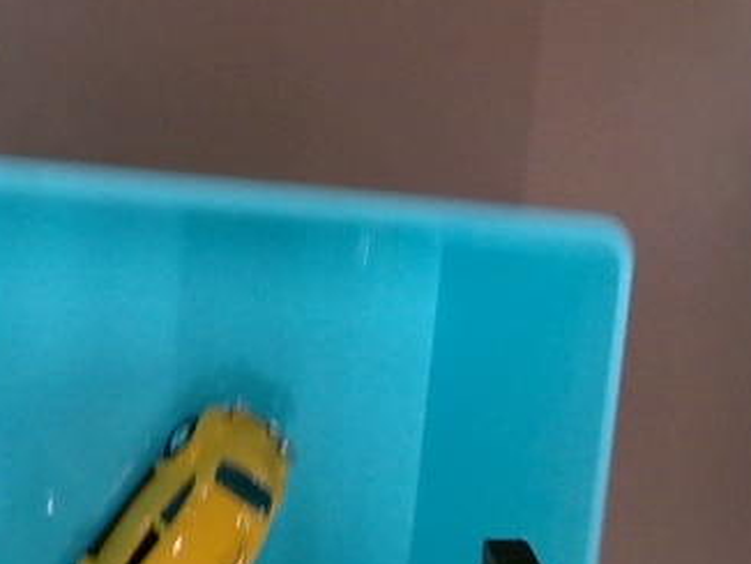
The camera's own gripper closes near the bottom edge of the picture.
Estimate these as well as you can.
To reach the car, the hand has to go left.
The car appears at a camera distance of 0.29 m.
